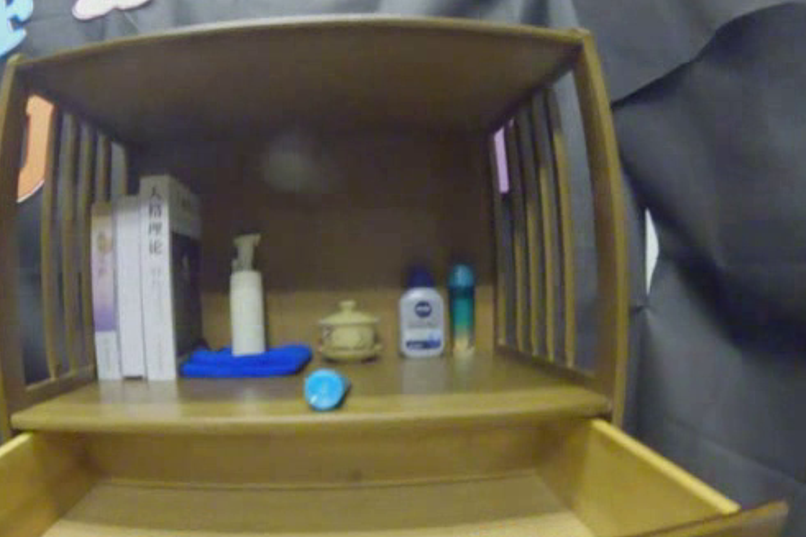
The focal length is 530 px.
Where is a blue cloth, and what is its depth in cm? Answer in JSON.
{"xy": [215, 365], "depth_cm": 60.3}
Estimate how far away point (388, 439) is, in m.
0.52
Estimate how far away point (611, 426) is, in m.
0.40
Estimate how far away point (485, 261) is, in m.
0.73
